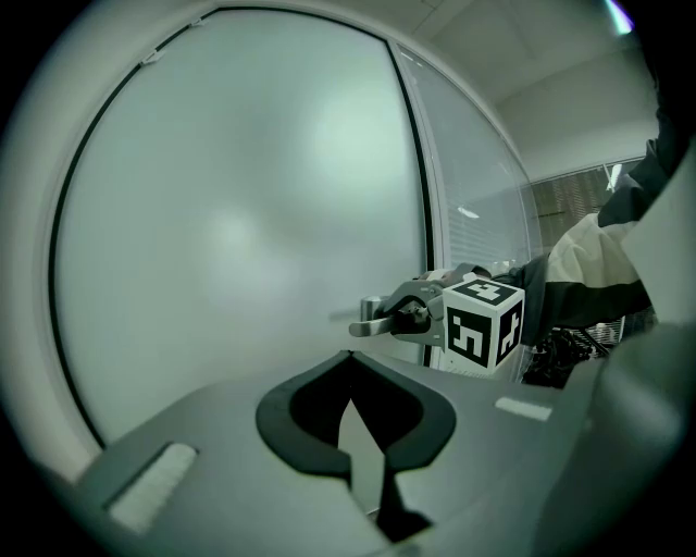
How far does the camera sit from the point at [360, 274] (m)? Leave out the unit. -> 0.285
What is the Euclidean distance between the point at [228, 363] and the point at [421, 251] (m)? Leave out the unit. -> 0.419
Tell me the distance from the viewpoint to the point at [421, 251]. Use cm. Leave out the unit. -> 34.6
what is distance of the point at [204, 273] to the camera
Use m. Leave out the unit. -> 0.189
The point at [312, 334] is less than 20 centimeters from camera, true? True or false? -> false
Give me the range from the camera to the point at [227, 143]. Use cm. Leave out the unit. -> 19.0
